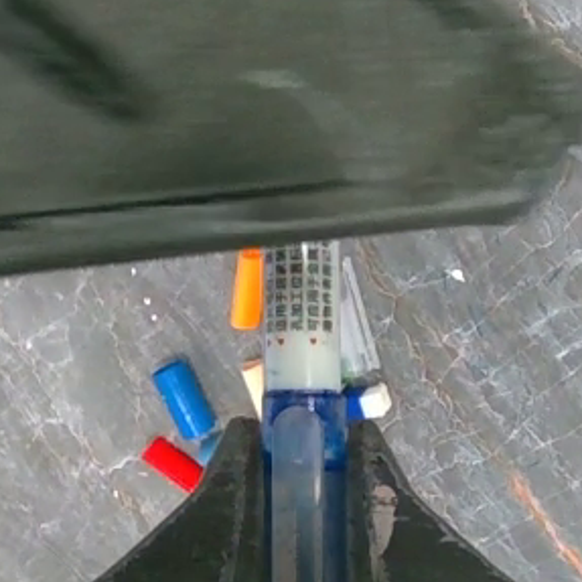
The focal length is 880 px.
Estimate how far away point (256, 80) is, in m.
0.07
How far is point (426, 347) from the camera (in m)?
0.32
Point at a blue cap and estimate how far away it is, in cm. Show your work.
Location: (173, 378)
Edges: (166, 363), (204, 437)
Apparent size = sqrt((204 - 166)**2 + (437 - 363)**2) = 83 px
Real size ~ 3.5 cm
Distance from the camera = focal length * real size / apparent size = 880 * 3.5 / 83 = 37.1 cm
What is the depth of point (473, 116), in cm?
6.9
